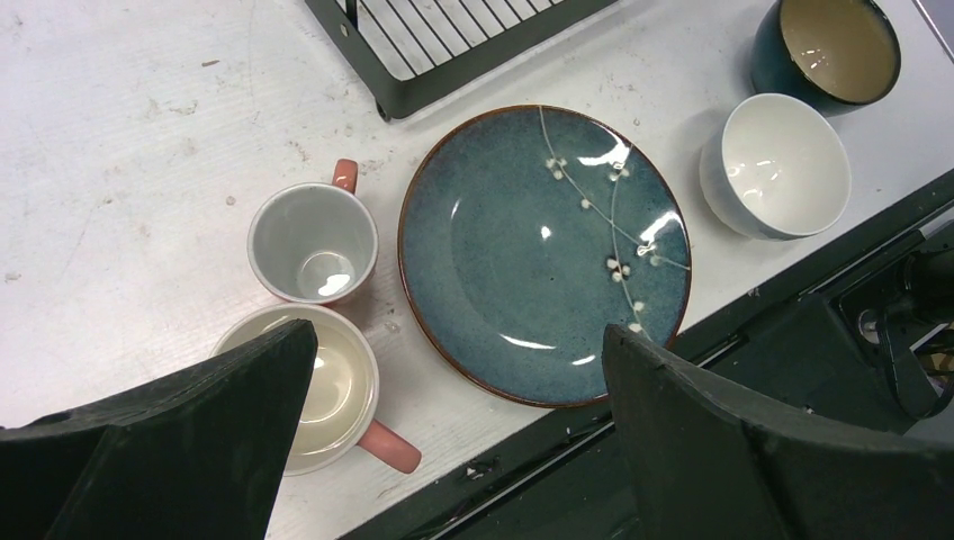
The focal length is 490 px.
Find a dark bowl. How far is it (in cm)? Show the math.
Pixel: (826, 53)
Edge pixels: (753, 57), (900, 57)
Span in the image = 900 - 753 = 147 px
Actual span: about 12.6 cm
Distance from the camera = focal length * actual span / span in the image = 490 * 12.6 / 147 = 42.0 cm
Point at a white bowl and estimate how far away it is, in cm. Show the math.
Pixel: (773, 168)
Edge pixels: (723, 129), (836, 219)
Span in the image = sqrt((836 - 723)^2 + (219 - 129)^2) = 144 px
Actual span: about 11.2 cm
Distance from the camera = focal length * actual span / span in the image = 490 * 11.2 / 144 = 38.1 cm
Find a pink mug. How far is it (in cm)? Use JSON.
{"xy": [339, 424], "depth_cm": 24.2}
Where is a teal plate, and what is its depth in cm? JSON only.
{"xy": [545, 242], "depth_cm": 35.3}
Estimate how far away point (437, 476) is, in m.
0.335
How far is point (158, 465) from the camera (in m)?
0.077
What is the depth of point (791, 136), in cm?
40.0
